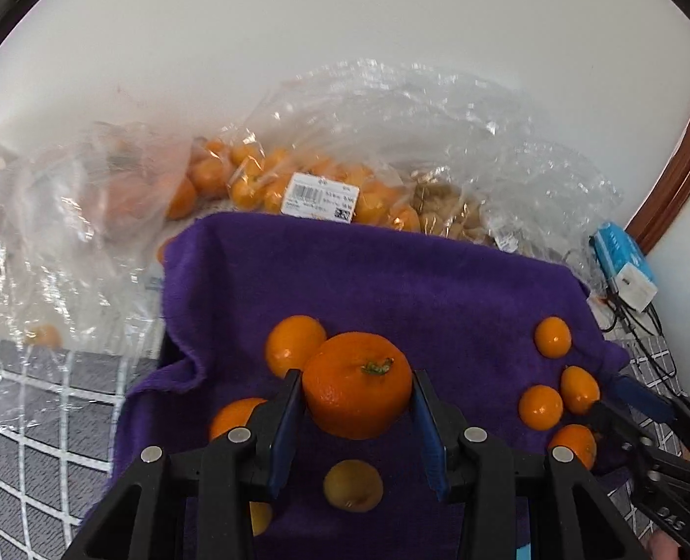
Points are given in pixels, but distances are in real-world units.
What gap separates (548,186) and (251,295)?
323 millimetres

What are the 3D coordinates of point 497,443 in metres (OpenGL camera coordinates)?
(0.041, -0.044, -0.065)

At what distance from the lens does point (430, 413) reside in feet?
0.28

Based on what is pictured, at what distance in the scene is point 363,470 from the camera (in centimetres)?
11.3

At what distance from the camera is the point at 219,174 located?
0.779 ft

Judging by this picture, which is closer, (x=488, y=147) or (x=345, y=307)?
(x=345, y=307)

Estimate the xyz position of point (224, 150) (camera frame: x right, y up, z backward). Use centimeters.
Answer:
(-10.7, 11.6, -23.8)

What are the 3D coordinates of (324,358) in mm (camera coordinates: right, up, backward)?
(-7, -28, -104)

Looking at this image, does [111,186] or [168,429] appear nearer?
[168,429]

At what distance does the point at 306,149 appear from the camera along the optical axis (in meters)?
0.24

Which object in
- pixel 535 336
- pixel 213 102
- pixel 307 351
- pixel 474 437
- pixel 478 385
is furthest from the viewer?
pixel 213 102

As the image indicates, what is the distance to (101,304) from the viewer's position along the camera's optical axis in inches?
5.55

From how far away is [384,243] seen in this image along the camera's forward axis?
0.21m

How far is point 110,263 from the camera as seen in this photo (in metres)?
0.15

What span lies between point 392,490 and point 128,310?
6.97 inches

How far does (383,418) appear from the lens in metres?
0.09

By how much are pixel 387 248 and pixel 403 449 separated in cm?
13.1

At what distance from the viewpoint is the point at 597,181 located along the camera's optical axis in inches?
9.75

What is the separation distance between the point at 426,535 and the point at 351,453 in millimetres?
63

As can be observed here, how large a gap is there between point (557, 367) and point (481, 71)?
308mm

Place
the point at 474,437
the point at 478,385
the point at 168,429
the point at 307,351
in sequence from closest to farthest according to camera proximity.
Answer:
the point at 474,437 < the point at 168,429 < the point at 307,351 < the point at 478,385

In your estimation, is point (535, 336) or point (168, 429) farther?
point (535, 336)

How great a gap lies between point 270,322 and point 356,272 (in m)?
0.07
